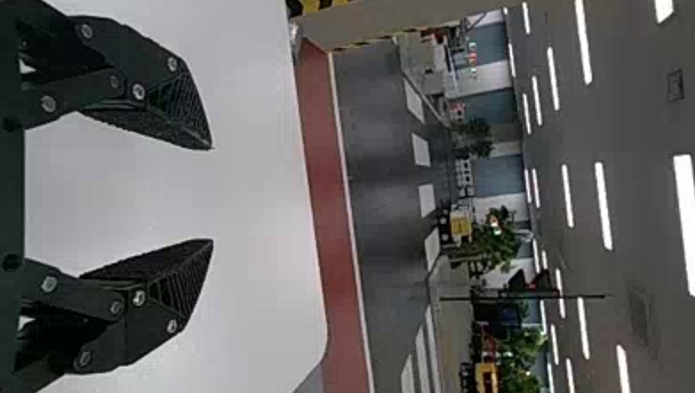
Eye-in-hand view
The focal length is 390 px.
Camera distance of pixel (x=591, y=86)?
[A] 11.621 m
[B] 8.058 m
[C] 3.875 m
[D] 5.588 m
D
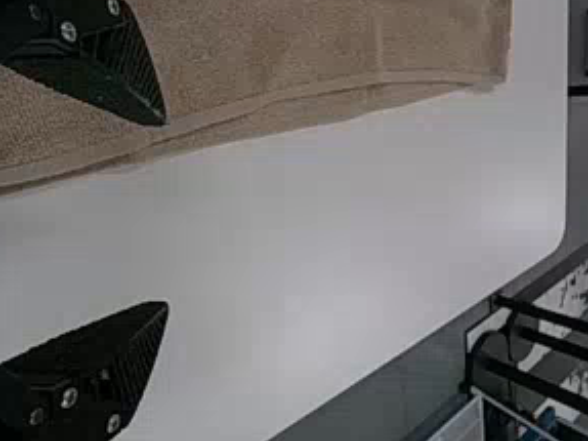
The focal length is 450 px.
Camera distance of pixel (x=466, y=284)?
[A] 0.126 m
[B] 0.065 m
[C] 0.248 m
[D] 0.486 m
D
